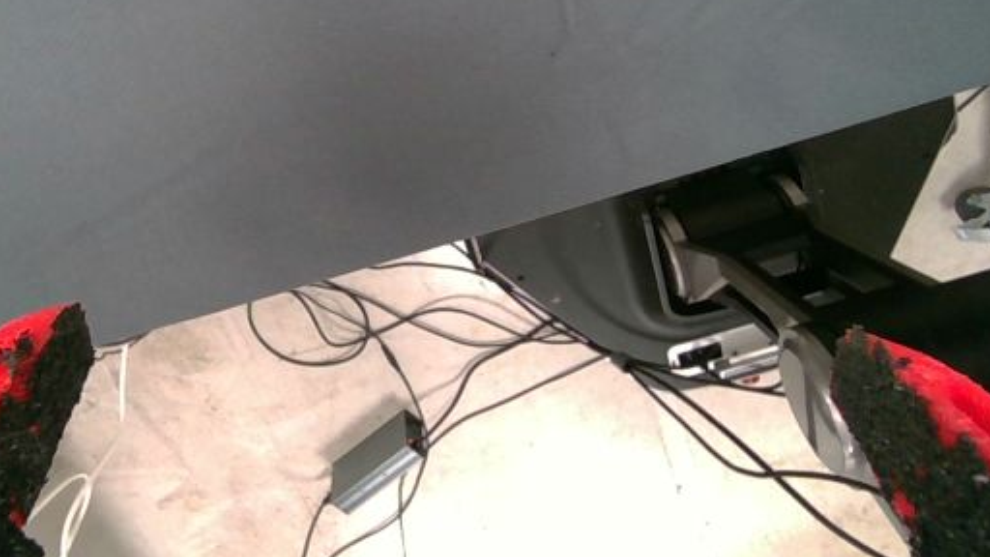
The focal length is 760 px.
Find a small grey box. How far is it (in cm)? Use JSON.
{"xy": [391, 449], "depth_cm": 160.3}
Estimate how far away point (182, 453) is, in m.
1.700
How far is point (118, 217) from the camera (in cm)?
31.4
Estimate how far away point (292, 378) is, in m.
1.605
